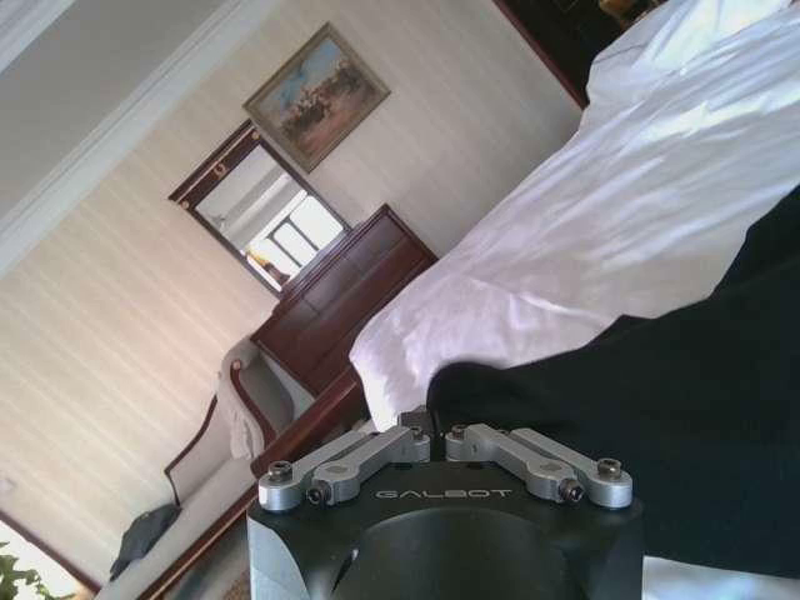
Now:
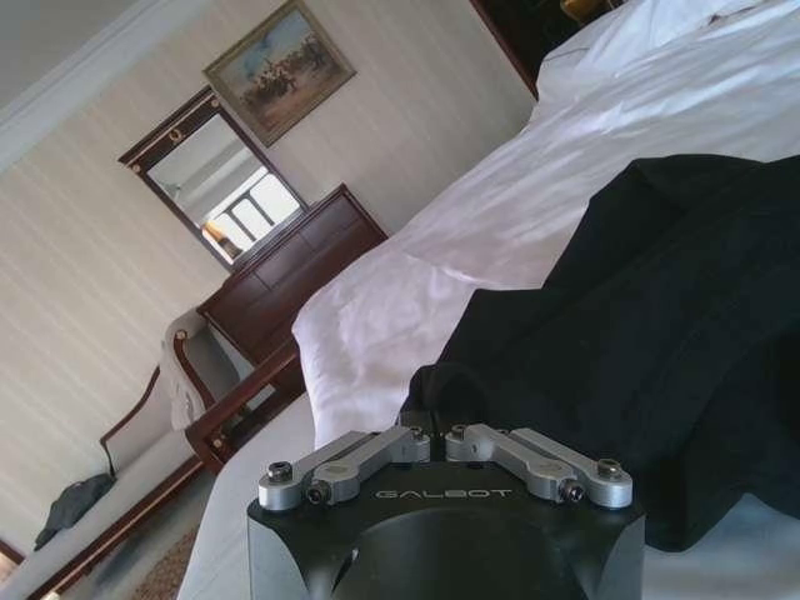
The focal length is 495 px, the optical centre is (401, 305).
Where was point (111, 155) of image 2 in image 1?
[161, 194]
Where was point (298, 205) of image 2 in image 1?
[341, 228]
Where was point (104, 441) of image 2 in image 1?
[168, 472]
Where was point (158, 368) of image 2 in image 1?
[215, 397]
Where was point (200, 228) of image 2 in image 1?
[245, 255]
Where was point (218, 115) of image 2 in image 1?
[259, 146]
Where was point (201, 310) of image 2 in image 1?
[254, 339]
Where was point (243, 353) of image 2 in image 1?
[297, 379]
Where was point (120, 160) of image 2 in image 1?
[170, 198]
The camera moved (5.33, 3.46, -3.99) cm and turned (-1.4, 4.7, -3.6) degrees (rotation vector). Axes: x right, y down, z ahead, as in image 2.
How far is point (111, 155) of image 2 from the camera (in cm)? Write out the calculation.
Same point in image 1: (161, 194)
Lens distortion: small
Corrected for the turn = (161, 194) rotated by (1.4, -4.7, 3.6) degrees = (115, 159)
Disparity in x = 115 - 111 = 4 px, too small to triangulate
Depth by eye ~ 307.1 cm
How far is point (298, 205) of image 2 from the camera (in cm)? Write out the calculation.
Same point in image 1: (341, 228)
Lens distortion: small
Corrected for the turn = (341, 228) rotated by (1.4, -4.7, 3.6) degrees = (304, 209)
Disparity in x = 304 - 298 = 6 px, too small to triangulate
Depth by eye ~ 329.3 cm
